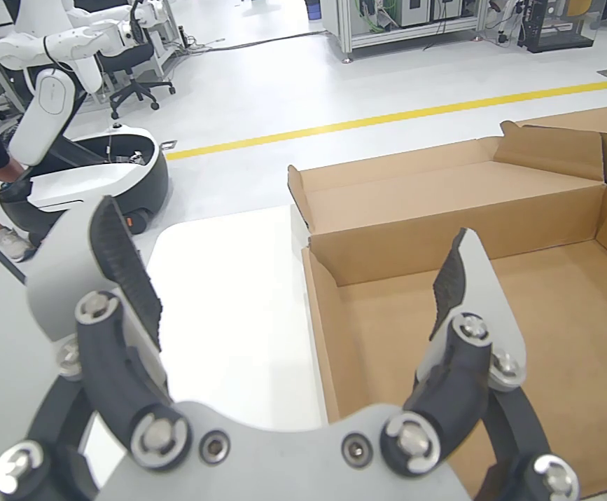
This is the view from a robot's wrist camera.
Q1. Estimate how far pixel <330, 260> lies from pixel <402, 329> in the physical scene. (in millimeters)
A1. 95 mm.

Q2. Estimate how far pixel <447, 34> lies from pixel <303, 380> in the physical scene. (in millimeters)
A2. 3449 mm.

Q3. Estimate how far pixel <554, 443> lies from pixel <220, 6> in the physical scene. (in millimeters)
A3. 6019 mm.

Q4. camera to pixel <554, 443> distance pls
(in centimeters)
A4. 24.8 cm.

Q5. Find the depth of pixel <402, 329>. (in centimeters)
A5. 32.6 cm.

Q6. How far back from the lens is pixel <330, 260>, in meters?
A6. 0.354 m.

